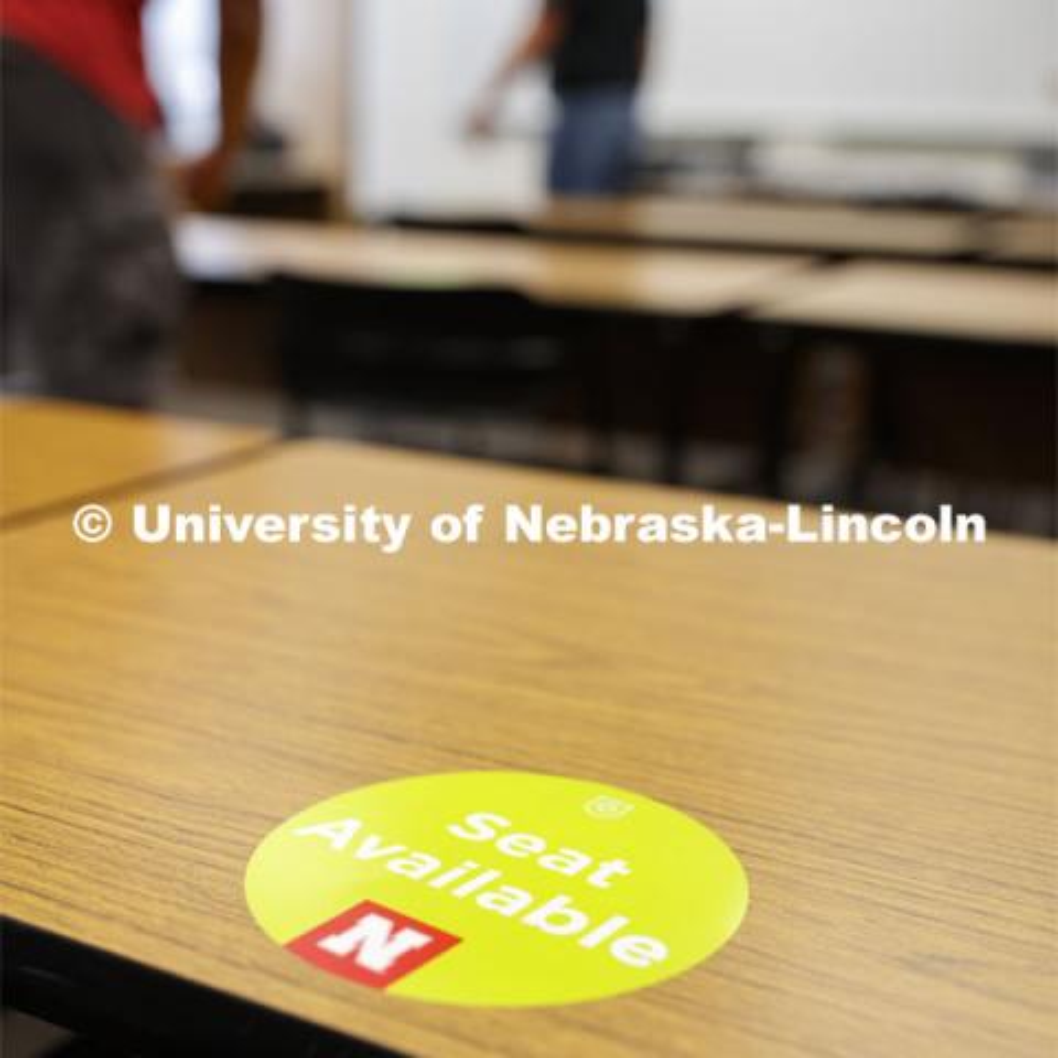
- the classroom desk at (486, 265) range from camera: 393 centimeters.
